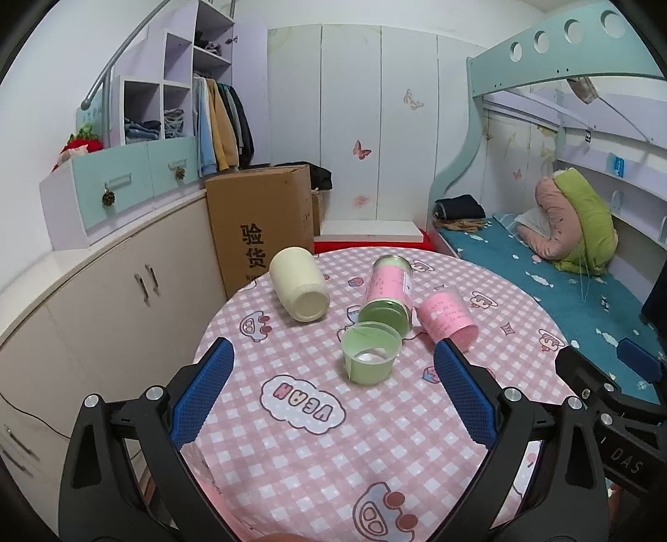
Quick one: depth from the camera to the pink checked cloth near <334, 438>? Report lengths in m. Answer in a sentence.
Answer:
From the lens, the pink checked cloth near <334, 438> is about 0.205 m away.
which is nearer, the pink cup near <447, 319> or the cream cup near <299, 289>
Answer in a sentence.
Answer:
Between the cream cup near <299, 289> and the pink cup near <447, 319>, the nearer to the camera turns out to be the pink cup.
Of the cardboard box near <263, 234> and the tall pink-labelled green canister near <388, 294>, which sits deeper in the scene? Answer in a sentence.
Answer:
Between the cardboard box near <263, 234> and the tall pink-labelled green canister near <388, 294>, the one lying at greater depth is the cardboard box.
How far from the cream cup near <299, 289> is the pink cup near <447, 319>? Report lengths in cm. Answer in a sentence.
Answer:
The direct distance between the pink cup near <447, 319> and the cream cup near <299, 289> works out to 19.0 cm.
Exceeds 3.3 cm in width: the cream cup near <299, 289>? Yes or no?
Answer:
yes
